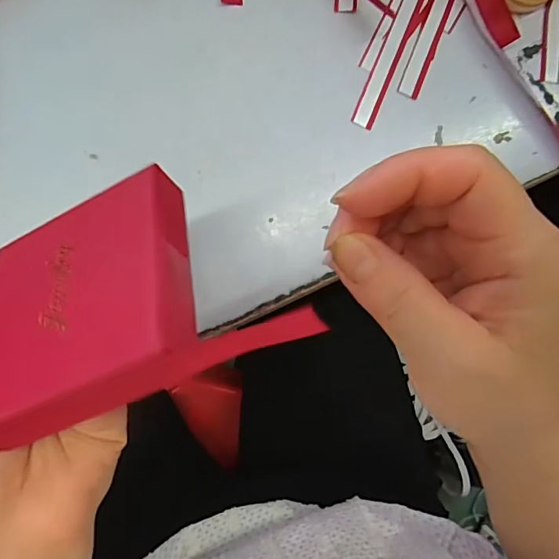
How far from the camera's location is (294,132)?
32.3 centimetres

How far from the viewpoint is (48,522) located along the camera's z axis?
0.183 meters

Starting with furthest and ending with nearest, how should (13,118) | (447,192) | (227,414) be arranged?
(227,414), (13,118), (447,192)

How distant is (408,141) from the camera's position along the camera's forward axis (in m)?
0.334

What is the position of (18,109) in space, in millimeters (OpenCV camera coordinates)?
(-166, -108, 290)

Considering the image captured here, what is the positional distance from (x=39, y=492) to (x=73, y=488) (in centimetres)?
1.3

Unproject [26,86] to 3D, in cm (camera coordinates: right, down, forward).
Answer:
(-16.2, -12.3, 29.2)

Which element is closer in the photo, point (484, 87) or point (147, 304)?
point (147, 304)

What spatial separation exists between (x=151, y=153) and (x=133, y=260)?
0.541ft

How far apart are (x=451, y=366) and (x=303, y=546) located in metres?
0.194

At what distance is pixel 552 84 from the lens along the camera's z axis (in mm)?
353

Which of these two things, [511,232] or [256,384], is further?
[256,384]

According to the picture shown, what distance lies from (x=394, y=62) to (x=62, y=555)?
349 millimetres

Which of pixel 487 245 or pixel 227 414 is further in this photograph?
pixel 227 414

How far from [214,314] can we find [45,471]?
14.0cm

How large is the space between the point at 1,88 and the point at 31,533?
0.842 ft

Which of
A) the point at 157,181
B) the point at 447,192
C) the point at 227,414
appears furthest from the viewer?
the point at 227,414

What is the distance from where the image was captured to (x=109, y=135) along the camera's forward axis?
0.994 feet

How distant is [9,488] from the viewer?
0.180m

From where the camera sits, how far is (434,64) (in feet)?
1.115

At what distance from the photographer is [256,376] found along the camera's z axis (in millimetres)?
503

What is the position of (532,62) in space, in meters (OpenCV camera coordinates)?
(0.190, -0.164, 0.353)

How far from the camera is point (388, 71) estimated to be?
1.093 ft
